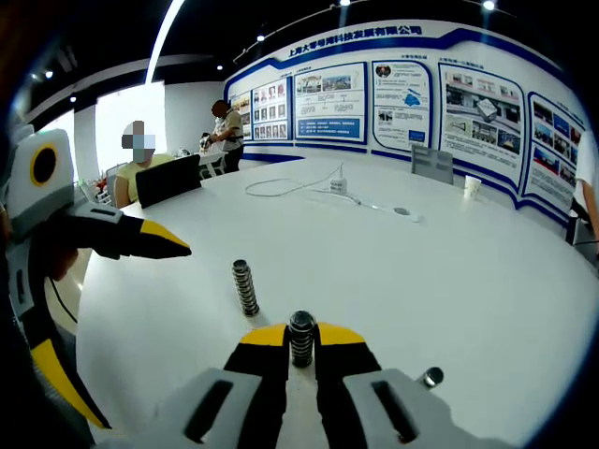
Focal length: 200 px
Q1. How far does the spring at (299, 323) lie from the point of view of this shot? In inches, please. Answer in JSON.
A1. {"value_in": 4.0}

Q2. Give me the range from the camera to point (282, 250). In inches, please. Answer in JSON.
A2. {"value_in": 10.6}

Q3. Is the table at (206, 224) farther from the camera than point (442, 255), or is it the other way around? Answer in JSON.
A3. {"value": "table at (206, 224)"}

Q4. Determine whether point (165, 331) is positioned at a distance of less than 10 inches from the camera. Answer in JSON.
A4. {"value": true}

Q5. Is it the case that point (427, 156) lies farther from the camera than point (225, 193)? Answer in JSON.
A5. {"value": true}

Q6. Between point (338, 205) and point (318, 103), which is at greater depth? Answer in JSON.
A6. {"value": "point (318, 103)"}

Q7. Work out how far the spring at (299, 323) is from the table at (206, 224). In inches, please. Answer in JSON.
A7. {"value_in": 12.1}

